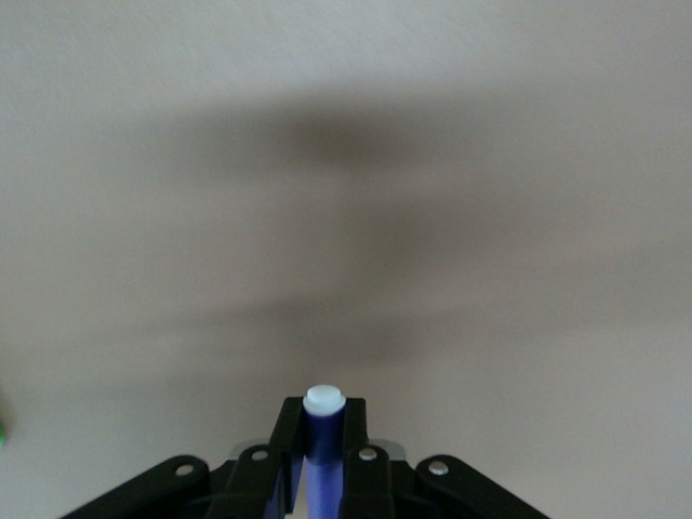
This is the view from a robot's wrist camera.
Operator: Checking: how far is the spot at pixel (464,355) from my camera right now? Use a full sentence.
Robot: From where the picture was taken, the spot at pixel (464,355) is about 224 millimeters away.
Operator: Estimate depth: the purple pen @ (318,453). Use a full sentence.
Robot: In this image, the depth of the purple pen @ (318,453) is roughly 148 millimeters.
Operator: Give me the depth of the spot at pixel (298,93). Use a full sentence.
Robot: From the lens, the spot at pixel (298,93) is about 166 millimeters away.
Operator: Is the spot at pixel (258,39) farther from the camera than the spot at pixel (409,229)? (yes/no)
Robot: no
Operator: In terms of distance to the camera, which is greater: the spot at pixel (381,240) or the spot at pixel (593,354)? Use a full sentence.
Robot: Out of the spot at pixel (381,240) and the spot at pixel (593,354), the one further from the camera is the spot at pixel (593,354).
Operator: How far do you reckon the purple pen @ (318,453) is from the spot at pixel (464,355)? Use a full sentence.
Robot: The estimated distance from the spot at pixel (464,355) to the purple pen @ (318,453) is 107 millimeters.
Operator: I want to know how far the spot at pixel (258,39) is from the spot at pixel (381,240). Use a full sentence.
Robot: From the spot at pixel (258,39) to the spot at pixel (381,240) it is 96 millimeters.
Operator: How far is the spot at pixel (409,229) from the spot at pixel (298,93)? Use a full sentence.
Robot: The actual distance between the spot at pixel (409,229) and the spot at pixel (298,93) is close to 75 millimeters.
